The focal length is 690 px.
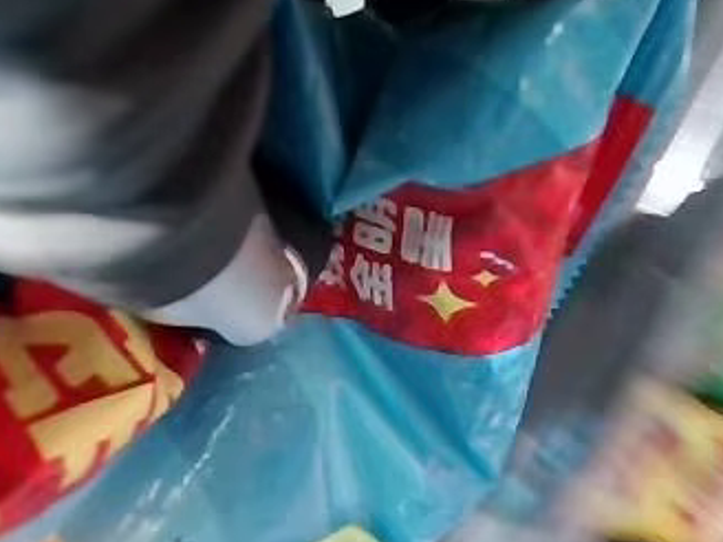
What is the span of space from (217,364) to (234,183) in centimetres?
4.6

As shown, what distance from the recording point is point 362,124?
11.6 centimetres

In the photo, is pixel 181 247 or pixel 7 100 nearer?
pixel 7 100

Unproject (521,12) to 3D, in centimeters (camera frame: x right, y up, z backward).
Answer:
(2.3, 3.8, -11.0)

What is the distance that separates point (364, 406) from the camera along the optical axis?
0.124 m

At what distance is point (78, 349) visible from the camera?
7.9 cm

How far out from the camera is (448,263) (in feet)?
0.386

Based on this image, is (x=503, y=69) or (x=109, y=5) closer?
(x=109, y=5)

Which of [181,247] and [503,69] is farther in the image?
[503,69]

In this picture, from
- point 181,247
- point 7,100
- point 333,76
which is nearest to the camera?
point 7,100

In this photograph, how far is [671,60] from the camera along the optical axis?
122 millimetres

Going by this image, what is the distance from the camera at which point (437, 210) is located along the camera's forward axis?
116mm

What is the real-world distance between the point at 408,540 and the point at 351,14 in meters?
0.097

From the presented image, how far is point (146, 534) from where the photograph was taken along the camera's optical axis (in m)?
0.098

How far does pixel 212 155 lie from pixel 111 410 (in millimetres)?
34

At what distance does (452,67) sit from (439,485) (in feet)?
0.246

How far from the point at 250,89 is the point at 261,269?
0.077 ft

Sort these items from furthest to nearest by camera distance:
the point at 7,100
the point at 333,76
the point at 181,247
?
the point at 333,76
the point at 181,247
the point at 7,100

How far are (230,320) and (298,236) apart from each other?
0.023 metres

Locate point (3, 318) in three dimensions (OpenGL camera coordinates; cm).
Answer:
(-4.0, -0.5, -7.4)

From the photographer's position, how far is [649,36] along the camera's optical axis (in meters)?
0.118

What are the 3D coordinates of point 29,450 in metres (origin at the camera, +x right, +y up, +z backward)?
(-0.036, -0.019, -0.071)

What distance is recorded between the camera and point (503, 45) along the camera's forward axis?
11.0cm
